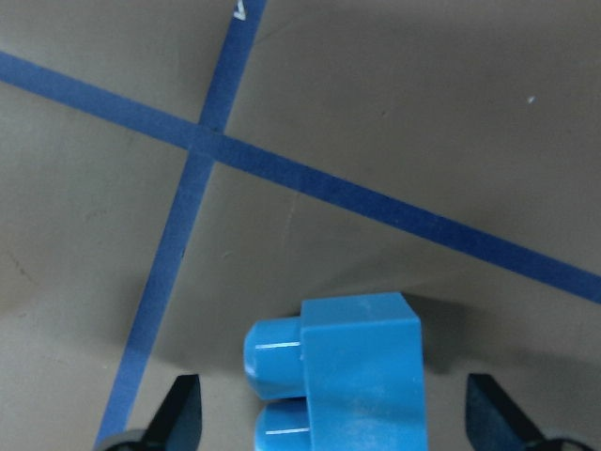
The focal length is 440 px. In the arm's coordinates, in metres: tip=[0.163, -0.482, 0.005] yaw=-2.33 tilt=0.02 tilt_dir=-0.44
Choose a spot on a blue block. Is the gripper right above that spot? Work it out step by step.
Blue block: at (347, 357)
Spot straight below the gripper: (336, 383)
Gap right in the image ≈ 0.003 m
Gap up in the image ≈ 0.018 m
Image right, in the arm's axes = (cos(yaw), sin(yaw)) = (cos(-2.33), sin(-2.33)) = (-0.688, -0.725)
Image up, in the arm's axes = (-sin(yaw), cos(yaw)) = (0.725, -0.688)
Move = gap right · image right + gap up · image up = 0.003 · (-0.688, -0.725) + 0.018 · (0.725, -0.688) = (0.011, -0.015) m
New position = tip + move = (0.163, -0.482) + (0.011, -0.015) = (0.174, -0.497) m
Distance to move = √(0.011² + (-0.015)²) = 0.019 m
Lined up (within 0.02 m)? 0.019 < 0.02, so yes
